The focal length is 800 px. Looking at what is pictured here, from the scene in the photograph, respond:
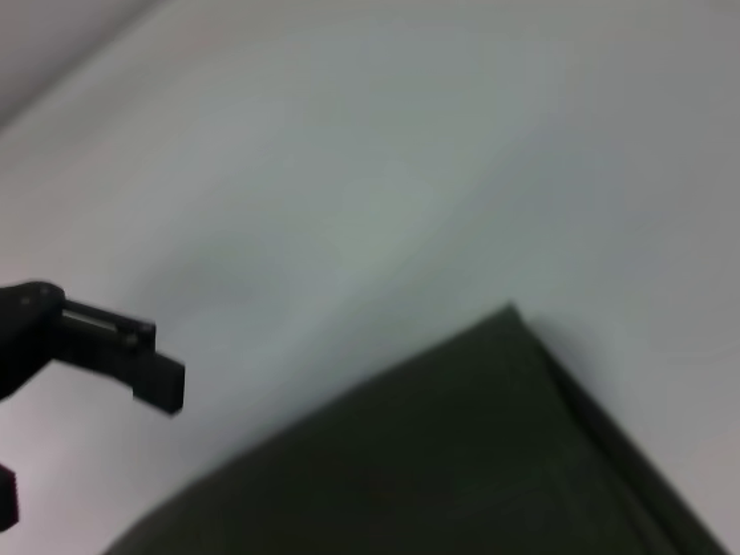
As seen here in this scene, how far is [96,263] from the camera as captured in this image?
0.521 metres

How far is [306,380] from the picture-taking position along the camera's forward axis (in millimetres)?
404

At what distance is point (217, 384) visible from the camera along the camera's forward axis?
427mm

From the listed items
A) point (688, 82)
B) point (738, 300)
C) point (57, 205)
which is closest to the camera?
point (738, 300)

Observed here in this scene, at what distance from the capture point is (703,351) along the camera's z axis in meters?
0.337

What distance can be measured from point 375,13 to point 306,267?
0.209m

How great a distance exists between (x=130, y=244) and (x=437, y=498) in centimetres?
27.8

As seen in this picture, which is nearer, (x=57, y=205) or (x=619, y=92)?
(x=619, y=92)

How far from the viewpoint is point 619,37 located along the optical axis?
45.1cm

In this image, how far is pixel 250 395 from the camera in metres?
0.414

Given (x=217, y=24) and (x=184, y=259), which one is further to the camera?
(x=217, y=24)

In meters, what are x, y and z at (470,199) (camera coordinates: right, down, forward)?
(0.054, -0.042, 0.428)

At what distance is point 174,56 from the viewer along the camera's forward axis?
622mm

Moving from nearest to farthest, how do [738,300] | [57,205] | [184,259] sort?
[738,300]
[184,259]
[57,205]

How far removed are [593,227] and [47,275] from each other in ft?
1.152

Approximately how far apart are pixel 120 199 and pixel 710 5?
0.382 m

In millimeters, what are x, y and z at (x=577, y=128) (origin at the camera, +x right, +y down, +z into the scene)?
(110, -79, 427)

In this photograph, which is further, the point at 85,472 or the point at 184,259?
the point at 184,259

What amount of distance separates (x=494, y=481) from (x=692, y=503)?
76mm

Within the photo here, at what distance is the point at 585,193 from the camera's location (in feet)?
1.320

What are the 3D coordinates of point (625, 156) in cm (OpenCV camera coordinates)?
(12.8, -6.1, 40.6)

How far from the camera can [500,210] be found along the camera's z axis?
16.39 inches
